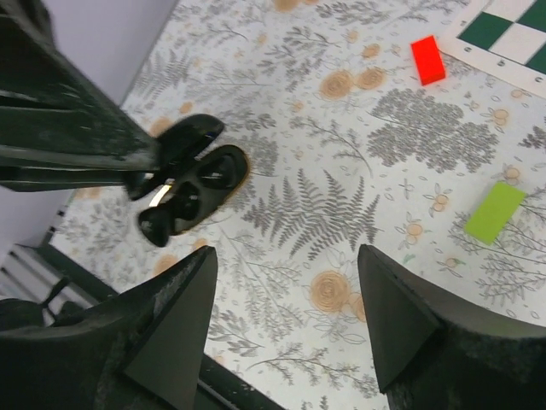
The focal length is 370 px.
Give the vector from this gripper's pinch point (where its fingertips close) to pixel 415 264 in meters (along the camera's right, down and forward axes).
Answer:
(0.122, 0.033, 0.173)

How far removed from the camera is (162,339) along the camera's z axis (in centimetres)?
8.8

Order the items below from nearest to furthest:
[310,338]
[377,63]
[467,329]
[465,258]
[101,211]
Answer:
1. [467,329]
2. [465,258]
3. [310,338]
4. [377,63]
5. [101,211]

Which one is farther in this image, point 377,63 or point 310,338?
point 377,63

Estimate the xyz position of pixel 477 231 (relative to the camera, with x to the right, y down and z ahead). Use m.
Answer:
(0.168, 0.022, 0.294)

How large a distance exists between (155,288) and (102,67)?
0.703 metres

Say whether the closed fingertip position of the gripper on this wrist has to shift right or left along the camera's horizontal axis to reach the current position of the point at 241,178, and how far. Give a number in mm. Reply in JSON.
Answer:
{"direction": "left", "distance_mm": 20}

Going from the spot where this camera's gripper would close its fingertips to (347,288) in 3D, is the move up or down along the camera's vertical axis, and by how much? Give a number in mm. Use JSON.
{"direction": "down", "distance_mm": 58}

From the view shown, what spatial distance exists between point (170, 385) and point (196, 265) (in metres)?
0.038

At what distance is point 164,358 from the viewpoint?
0.296ft

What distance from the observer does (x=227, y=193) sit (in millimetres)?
170

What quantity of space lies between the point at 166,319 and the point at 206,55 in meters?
0.550

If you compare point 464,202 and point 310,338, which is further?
point 310,338

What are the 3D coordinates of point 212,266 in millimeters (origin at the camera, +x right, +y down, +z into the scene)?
(-23, 24, 145)

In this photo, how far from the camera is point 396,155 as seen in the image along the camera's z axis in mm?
366

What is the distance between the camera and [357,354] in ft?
1.049

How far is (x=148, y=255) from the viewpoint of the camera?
484mm

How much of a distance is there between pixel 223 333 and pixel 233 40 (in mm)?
414

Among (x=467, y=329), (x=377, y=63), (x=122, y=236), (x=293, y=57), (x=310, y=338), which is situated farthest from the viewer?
(x=122, y=236)

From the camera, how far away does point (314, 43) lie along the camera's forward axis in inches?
18.58

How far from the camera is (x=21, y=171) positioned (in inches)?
6.64

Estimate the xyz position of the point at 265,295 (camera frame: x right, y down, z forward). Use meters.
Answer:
(-0.007, 0.093, 0.383)

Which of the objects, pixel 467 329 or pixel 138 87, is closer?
pixel 467 329

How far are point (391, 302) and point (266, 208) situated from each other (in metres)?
0.323

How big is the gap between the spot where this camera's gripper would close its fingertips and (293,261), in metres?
0.236

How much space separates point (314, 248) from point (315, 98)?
18.3 cm

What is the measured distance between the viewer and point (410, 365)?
0.084 m
